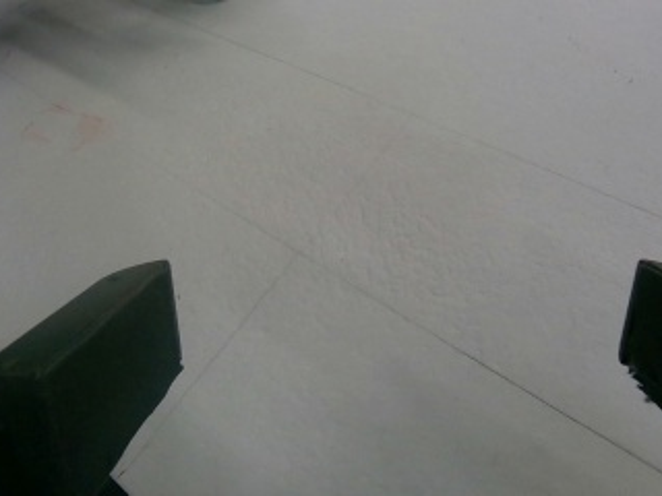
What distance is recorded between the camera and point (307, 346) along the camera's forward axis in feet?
0.585

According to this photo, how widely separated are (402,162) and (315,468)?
13.6 centimetres

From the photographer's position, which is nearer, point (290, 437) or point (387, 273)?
point (290, 437)

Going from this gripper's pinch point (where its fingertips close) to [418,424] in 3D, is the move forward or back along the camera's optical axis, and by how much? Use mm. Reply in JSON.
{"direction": "forward", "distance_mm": 46}

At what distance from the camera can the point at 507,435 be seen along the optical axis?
0.496 feet

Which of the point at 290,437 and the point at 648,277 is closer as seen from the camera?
the point at 648,277

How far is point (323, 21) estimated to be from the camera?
10.71 inches

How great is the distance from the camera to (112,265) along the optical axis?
0.212m

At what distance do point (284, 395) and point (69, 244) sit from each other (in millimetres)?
133

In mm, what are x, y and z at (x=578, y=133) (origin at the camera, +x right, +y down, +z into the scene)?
(116, -54, 204)

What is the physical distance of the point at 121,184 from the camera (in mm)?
235

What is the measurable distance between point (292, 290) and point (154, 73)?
0.173 meters

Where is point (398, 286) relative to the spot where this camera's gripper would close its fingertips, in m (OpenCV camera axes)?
(0.012, 0.009, 0.072)

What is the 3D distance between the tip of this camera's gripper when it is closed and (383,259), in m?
0.079

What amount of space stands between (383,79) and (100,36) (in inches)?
7.66

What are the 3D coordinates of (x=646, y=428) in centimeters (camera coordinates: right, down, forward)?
(10.6, 6.1, 14.5)

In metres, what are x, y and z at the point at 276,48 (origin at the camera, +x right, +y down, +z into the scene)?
(-0.032, -0.118, 0.266)

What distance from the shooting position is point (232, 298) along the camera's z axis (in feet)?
0.636

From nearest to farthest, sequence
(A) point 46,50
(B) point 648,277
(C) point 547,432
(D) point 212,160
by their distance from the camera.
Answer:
(B) point 648,277 → (C) point 547,432 → (D) point 212,160 → (A) point 46,50

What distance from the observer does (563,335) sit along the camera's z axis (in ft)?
0.536

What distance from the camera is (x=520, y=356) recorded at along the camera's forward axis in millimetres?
163

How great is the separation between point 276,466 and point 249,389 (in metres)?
0.030

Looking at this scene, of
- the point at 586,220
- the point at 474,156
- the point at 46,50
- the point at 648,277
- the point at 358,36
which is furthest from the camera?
the point at 46,50

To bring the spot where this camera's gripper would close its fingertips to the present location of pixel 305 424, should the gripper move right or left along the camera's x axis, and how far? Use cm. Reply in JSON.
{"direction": "left", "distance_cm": 2.5}

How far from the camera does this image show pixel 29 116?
0.272 metres

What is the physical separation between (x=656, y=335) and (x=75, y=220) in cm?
24.1

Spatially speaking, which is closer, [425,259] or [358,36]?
[425,259]
